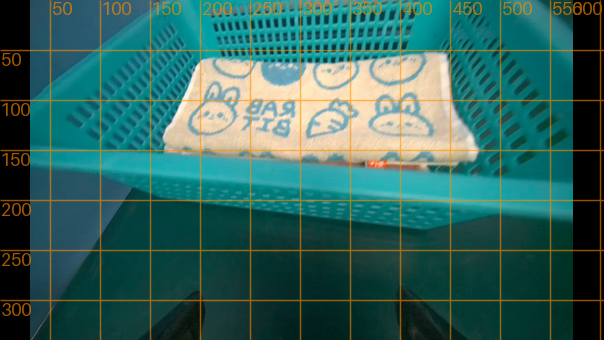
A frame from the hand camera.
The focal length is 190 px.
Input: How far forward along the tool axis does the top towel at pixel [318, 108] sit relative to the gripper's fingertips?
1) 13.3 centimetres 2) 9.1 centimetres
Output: 1
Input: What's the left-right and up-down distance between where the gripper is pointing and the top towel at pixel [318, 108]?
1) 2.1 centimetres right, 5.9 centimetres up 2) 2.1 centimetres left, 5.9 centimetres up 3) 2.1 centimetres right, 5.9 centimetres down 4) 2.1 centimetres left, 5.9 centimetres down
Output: 1
